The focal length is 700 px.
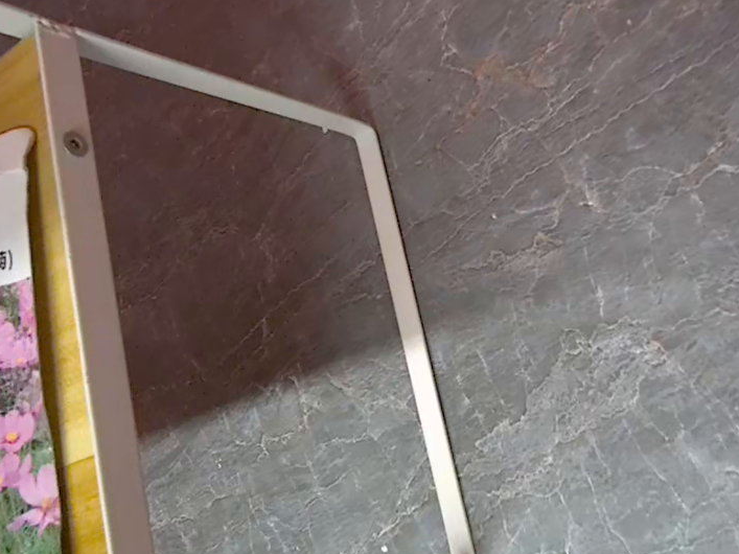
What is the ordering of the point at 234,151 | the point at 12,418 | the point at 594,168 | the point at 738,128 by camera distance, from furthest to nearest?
1. the point at 234,151
2. the point at 594,168
3. the point at 738,128
4. the point at 12,418

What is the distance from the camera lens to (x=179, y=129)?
0.45m

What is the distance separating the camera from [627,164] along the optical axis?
0.929ft

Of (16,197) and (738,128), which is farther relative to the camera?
(738,128)

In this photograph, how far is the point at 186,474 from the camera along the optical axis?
17.20 inches

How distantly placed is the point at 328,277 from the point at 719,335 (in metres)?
0.20

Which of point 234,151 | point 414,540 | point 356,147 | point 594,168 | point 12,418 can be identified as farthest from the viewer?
point 234,151

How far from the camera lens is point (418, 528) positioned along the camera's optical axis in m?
0.34

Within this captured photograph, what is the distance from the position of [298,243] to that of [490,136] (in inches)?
4.85

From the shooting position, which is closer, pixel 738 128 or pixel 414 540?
pixel 738 128

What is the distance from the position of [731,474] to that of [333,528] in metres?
0.20

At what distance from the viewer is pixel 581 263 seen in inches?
11.62

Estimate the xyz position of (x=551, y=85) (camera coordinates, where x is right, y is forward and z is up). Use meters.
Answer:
(0.083, 0.306, 0.081)

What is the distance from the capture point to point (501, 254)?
319 mm

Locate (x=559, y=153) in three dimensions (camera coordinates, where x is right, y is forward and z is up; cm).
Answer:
(8.6, 30.3, 5.2)

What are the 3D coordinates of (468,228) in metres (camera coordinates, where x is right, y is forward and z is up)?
(0.049, 0.331, 0.022)

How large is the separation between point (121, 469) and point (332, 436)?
0.17 m

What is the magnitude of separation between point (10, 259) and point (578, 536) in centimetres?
22.6

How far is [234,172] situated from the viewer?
424 millimetres

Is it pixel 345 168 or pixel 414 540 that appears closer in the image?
pixel 414 540

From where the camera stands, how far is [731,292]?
25.6 centimetres

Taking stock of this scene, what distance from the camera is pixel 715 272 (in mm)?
260

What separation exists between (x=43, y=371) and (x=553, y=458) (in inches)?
7.54
